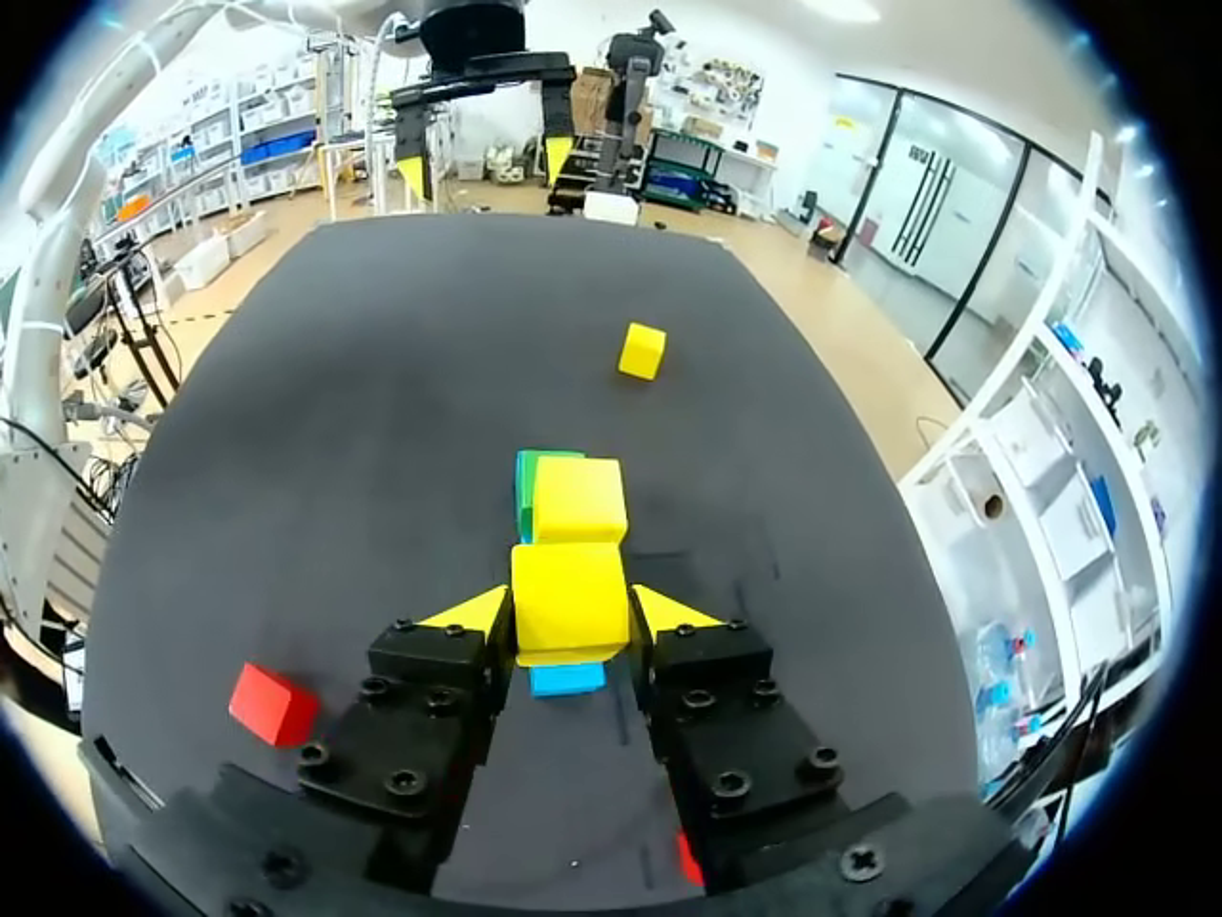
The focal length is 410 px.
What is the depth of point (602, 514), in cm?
13.3
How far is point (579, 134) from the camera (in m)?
2.74
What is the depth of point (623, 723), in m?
0.16
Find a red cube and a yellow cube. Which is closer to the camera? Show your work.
Red cube: at (291, 705), depth ≈ 11.1 cm
Yellow cube: at (646, 342), depth ≈ 30.7 cm
Compare the depths: 11.1 < 30.7
Closer: red cube
